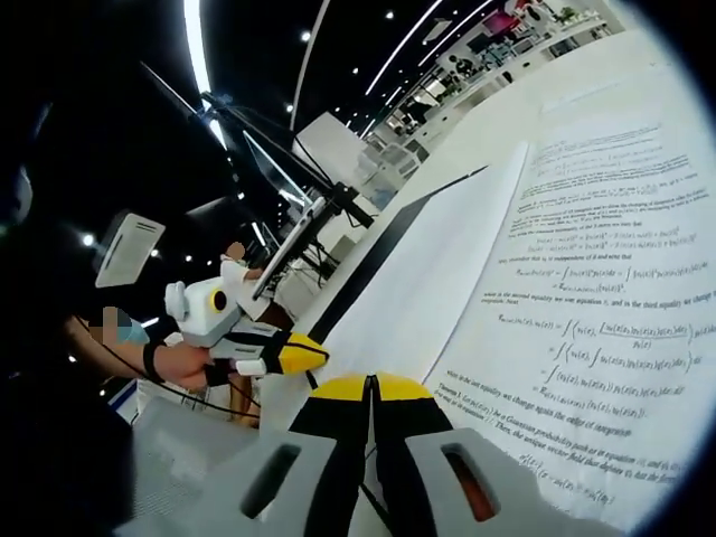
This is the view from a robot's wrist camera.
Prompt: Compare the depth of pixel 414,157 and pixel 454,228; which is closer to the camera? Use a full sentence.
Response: Between pixel 414,157 and pixel 454,228, the one that comes first in depth is pixel 454,228.

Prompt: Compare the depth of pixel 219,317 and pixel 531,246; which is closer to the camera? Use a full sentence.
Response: Between pixel 219,317 and pixel 531,246, the one that comes first in depth is pixel 531,246.

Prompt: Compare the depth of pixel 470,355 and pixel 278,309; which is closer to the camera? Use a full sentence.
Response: Between pixel 470,355 and pixel 278,309, the one that comes first in depth is pixel 470,355.

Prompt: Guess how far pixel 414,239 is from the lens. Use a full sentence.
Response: The distance from the camera to pixel 414,239 comes out to 27.7 cm.

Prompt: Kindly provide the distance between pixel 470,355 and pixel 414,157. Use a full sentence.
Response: Going straight from pixel 470,355 to pixel 414,157 covers 315.5 cm.

